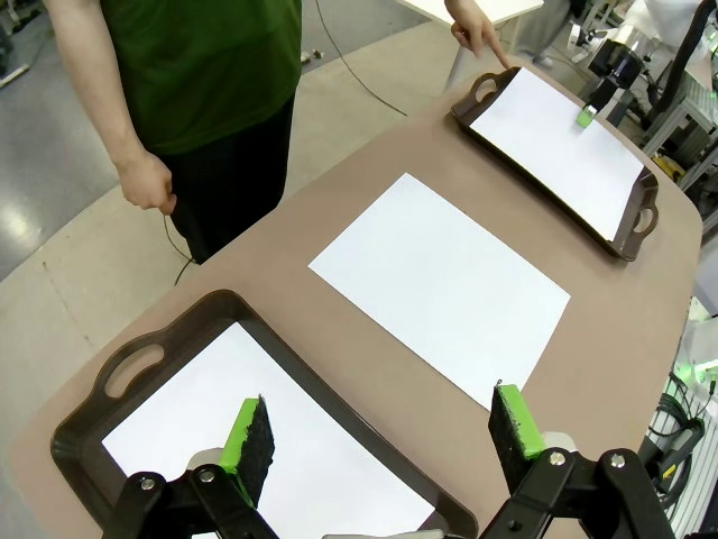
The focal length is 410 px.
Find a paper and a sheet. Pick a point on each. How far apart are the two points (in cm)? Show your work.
Paper: at (438, 281), depth ≈ 50.1 cm
Sheet: at (325, 487), depth ≈ 37.2 cm
Difference across the image ≈ 24.7 cm
Depth difference = 50.1 - 37.2 = 12.9 cm
Total distance = sqrt(difference across the image^2 + depth difference^2) = sqrt(24.7^2 + 12.9^2) = 27.9 cm
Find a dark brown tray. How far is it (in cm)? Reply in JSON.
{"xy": [626, 241], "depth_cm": 58.2}
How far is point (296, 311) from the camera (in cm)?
45.6
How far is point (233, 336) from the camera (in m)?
0.427
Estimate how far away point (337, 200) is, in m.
0.532
